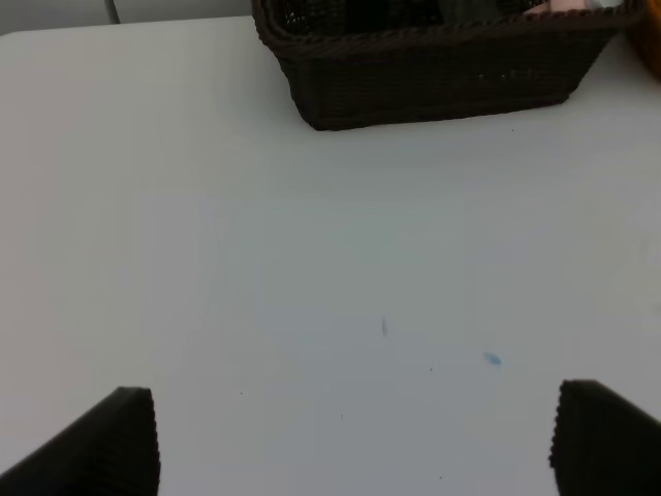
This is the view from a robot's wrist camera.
Question: What's the range from the camera to point column 567, row 306 (inches)? Just the number.
Answer: 17.0

Question: Estimate the camera's range to point column 355, row 110. Use inches. Just the number.
Answer: 20.3

Question: What is the distance between point column 319, row 97 and point column 567, row 306, measured point to point (inches)? Just the number.
Answer: 9.6

Question: Please tell me the depth of point column 295, row 155 as seen from the camera. Use inches. Just the number.
Answer: 20.5

